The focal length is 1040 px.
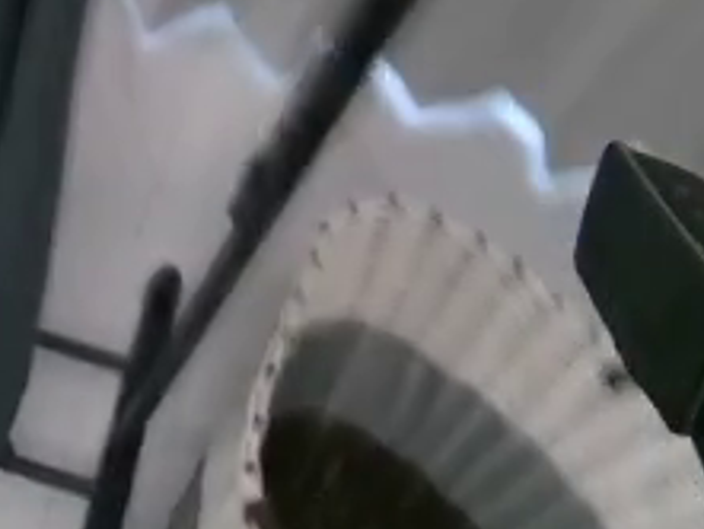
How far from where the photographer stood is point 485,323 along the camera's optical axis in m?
0.844

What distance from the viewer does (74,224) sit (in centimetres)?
118.4

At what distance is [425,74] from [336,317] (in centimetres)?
61.5

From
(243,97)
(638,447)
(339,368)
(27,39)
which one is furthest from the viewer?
(243,97)

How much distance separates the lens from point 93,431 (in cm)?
107.7

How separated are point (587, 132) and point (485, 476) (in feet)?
2.146

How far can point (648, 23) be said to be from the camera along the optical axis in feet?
4.254

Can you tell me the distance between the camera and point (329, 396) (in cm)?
99.3

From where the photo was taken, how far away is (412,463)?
39.83 inches

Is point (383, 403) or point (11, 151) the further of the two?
point (383, 403)

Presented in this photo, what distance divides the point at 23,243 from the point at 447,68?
1003 millimetres

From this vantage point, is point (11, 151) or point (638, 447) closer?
point (11, 151)

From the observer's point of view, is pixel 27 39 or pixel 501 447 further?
pixel 501 447

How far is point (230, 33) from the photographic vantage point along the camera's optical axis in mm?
1384

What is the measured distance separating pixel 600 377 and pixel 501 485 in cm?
19.3

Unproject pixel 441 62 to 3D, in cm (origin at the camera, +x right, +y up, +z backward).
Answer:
(11.0, 26.6, -139.1)

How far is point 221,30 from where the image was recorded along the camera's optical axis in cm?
138.2

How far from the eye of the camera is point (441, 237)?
2.655 ft

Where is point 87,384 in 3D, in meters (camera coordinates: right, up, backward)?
(-0.287, -0.131, -1.098)

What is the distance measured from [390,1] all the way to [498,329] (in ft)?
1.238

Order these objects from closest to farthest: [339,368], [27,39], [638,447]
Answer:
[27,39]
[638,447]
[339,368]

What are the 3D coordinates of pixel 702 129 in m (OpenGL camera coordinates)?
(0.437, 0.177, -1.435)

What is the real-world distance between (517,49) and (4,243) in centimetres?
100.9
